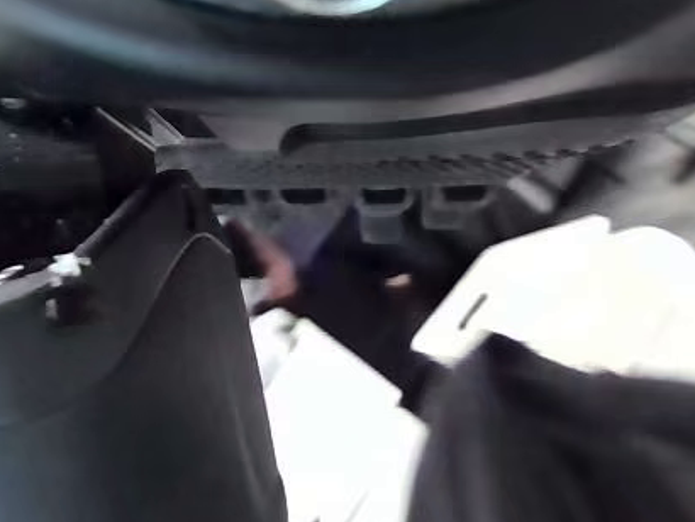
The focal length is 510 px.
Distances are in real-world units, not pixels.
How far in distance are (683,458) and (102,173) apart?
13.8cm

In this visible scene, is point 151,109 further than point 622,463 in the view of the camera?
No

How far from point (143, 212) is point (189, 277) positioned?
1.2 cm

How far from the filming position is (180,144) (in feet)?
0.23

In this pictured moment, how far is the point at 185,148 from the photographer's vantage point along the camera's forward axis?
71mm

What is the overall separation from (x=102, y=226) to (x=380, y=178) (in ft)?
0.13

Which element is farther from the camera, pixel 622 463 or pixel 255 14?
pixel 622 463

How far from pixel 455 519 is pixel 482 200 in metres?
0.10

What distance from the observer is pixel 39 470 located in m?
0.05

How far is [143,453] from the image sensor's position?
6.2 cm

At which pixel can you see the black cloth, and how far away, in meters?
(595, 499), 0.129 meters

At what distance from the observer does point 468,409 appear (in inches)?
6.94

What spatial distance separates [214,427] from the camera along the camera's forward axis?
73mm

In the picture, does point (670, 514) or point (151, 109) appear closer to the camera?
point (151, 109)

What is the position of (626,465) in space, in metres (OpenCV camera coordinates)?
(0.065, 0.048, 0.127)

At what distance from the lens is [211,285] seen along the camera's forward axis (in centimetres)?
7.5

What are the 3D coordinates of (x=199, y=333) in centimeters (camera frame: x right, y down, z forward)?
(-2.1, 1.0, 7.1)

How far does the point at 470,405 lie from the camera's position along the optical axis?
0.18 meters
